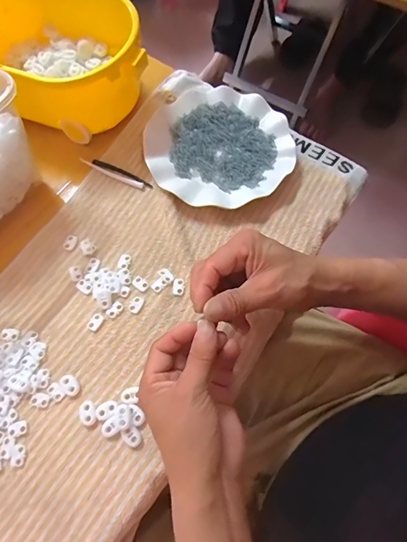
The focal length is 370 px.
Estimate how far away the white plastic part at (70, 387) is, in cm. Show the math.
Endpoints: (63, 375), (76, 395)
Real size ~ 2.4 cm
Size in pixels = sqrt((76 - 63)**2 + (395 - 375)**2) = 24 px
Distance = focal length * real size / size in pixels = 370 * 2.4 / 24 = 37.0 cm
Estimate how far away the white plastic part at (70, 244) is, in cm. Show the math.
Endpoints: (70, 235), (70, 251)
Real size ~ 1.9 cm
Size in pixels = 251 - 235 = 16 px
Distance = focal length * real size / size in pixels = 370 * 1.9 / 16 = 43.9 cm
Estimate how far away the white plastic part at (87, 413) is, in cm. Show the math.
Endpoints: (86, 400), (89, 426)
Real size ~ 2.6 cm
Size in pixels = sqrt((89 - 86)**2 + (426 - 400)**2) = 26 px
Distance = focal length * real size / size in pixels = 370 * 2.6 / 26 = 37.0 cm
